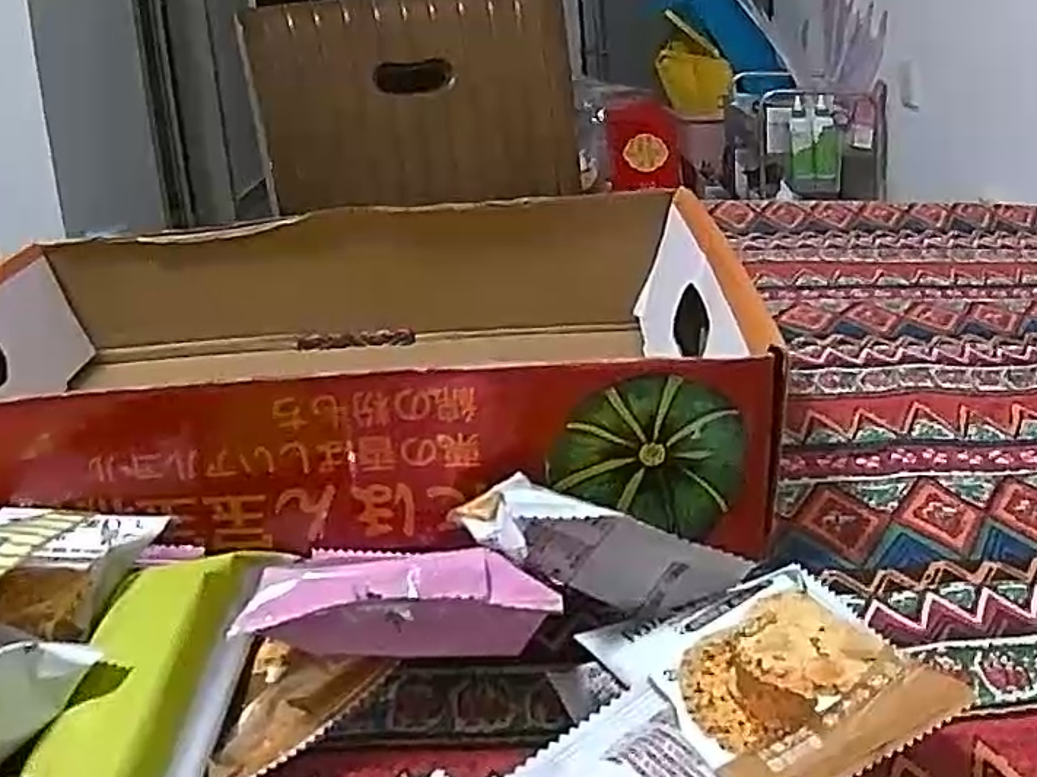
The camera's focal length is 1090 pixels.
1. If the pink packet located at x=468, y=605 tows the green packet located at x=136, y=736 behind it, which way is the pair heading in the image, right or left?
right
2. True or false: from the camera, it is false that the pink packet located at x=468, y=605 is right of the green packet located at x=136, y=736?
false
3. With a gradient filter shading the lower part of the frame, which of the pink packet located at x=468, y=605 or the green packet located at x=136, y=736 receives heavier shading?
the green packet
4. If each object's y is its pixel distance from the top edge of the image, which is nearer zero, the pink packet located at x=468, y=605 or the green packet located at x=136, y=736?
the pink packet
